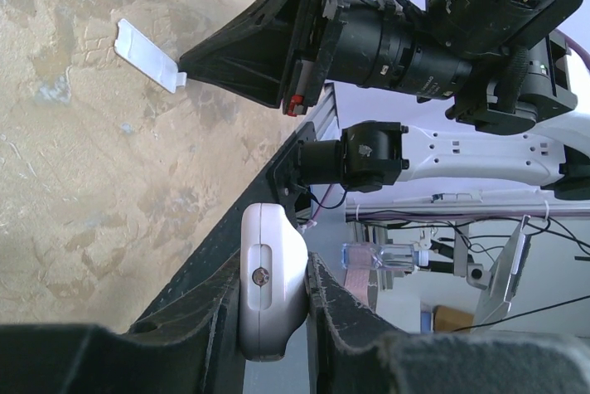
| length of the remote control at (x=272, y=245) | 49 millimeters |
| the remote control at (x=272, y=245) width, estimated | 20 millimeters |
